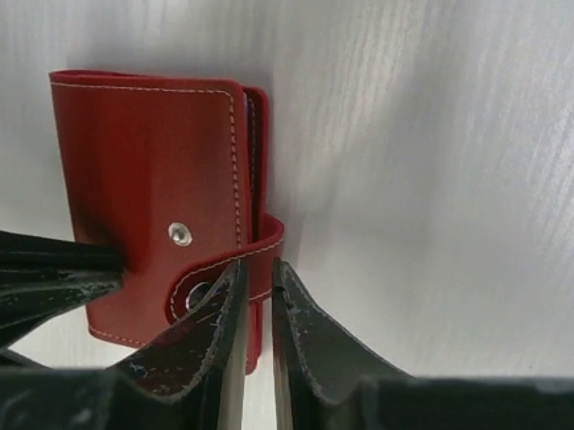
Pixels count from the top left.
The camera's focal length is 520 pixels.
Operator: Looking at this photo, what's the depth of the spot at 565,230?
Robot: 14.4 cm
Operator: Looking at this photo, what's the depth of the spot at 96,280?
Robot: 17.3 cm
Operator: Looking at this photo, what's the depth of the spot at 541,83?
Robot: 13.3 cm
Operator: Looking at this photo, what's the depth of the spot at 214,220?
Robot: 16.3 cm
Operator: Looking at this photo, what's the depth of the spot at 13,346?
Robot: 25.5 cm
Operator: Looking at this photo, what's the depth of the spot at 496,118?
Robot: 14.0 cm
